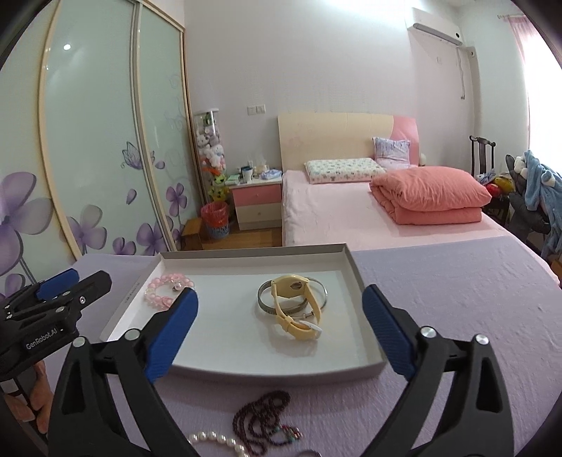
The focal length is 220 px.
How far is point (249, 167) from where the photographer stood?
6.535 ft

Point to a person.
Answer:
(33, 397)

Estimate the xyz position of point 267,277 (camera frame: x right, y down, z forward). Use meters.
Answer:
(-0.020, 0.074, 0.321)

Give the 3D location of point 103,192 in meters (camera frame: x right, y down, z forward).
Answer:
(-0.948, -0.191, 0.861)

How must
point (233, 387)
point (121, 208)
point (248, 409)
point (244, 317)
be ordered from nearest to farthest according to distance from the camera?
1. point (248, 409)
2. point (233, 387)
3. point (244, 317)
4. point (121, 208)

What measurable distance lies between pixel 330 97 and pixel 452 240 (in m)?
1.68

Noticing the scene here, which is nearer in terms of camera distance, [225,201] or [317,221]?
[317,221]

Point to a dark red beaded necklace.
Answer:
(262,422)

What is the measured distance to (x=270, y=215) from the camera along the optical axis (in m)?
1.96

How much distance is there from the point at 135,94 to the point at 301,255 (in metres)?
1.52

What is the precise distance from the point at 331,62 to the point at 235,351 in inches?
91.16

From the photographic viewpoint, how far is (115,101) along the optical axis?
84.5 cm

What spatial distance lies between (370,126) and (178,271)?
6.973 ft

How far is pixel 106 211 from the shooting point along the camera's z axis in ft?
2.91

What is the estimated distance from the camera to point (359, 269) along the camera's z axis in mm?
269

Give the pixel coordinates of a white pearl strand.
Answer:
(218,439)

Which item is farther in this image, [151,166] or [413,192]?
[151,166]

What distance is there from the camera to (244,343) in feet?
0.72

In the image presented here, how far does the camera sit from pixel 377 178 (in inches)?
50.82

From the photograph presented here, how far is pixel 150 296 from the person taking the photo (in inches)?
11.15
